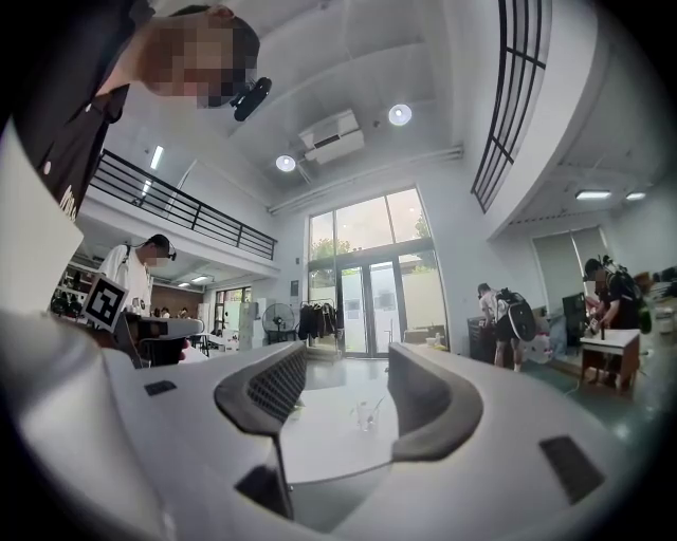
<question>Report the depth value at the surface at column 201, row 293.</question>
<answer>6.4 m</answer>
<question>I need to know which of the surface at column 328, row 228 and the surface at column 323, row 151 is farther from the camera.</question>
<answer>the surface at column 328, row 228</answer>
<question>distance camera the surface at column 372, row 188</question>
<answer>4.2 m</answer>
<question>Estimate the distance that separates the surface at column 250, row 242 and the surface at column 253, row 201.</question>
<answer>1.4 m</answer>
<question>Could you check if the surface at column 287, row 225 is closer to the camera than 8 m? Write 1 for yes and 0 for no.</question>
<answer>1</answer>
